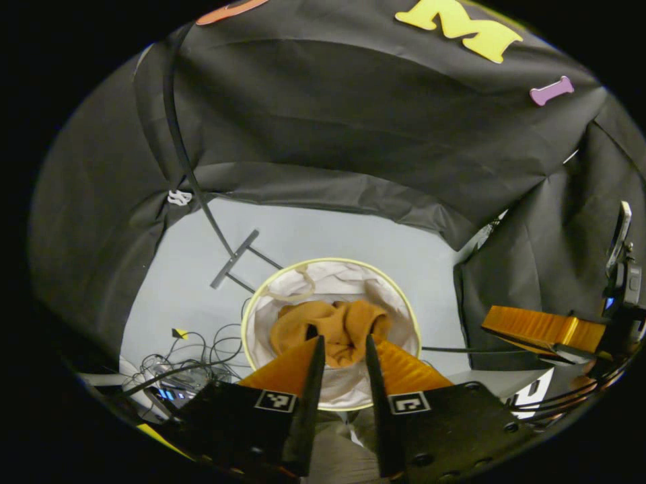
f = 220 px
What distance separates the surface at <416, 292> from the camera (metres)? Just the number. 0.936
What distance separates the surface at <377, 182> from the camera (metres)? Just the number. 0.729
What distance separates the surface at <362, 249> from the camera (metres)? Just the number. 0.998
What distance separates the surface at <383, 253> from the camera (metres)? Just the number. 1.007
